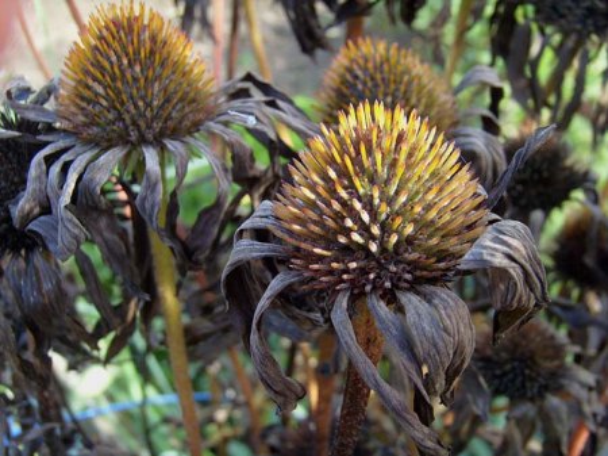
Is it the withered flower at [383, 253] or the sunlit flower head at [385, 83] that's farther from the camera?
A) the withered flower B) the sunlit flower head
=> B
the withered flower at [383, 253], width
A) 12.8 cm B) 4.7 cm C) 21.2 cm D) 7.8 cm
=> B
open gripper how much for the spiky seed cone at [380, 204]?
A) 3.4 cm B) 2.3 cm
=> A
